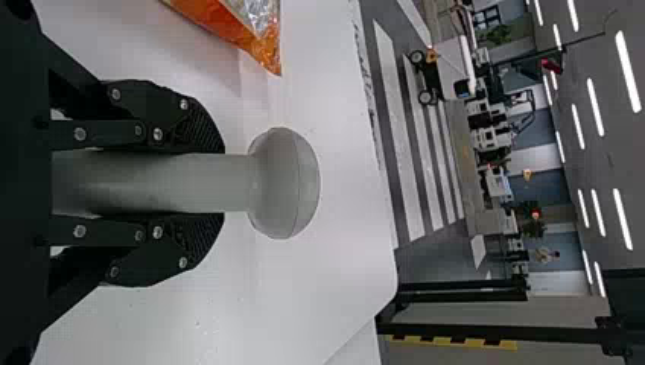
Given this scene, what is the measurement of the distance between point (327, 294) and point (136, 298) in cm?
23.2

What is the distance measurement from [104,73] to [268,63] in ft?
0.45

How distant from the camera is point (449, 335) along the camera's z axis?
131.1cm

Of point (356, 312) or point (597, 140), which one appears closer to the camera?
point (356, 312)

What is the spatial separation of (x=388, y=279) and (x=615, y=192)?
27.907 feet

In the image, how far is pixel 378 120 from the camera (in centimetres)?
290.7

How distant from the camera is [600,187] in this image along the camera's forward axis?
7926 mm

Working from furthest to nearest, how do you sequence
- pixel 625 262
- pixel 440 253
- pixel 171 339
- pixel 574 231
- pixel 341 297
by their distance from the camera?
1. pixel 574 231
2. pixel 625 262
3. pixel 440 253
4. pixel 341 297
5. pixel 171 339

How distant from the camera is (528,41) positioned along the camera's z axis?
42.379 feet

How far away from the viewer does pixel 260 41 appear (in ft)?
0.97

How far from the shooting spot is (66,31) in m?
0.20

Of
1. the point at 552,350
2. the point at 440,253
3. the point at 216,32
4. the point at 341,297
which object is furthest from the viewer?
the point at 440,253

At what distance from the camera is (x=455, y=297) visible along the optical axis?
6.660 ft

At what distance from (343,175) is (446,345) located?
201.8 cm

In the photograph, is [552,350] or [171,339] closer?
[171,339]

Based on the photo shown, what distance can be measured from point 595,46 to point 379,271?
800.3cm

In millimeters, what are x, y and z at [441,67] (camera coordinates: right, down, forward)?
(1466, -1458, 4228)

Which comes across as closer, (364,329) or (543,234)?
(364,329)

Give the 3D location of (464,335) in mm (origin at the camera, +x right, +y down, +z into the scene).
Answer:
(536, 605, 1284)

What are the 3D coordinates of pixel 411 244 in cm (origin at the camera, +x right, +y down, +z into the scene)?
(78.9, 59.5, 311.4)

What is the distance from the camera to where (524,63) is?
18.661 feet

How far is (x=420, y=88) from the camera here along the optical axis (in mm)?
4678

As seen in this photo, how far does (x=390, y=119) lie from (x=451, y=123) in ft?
12.07
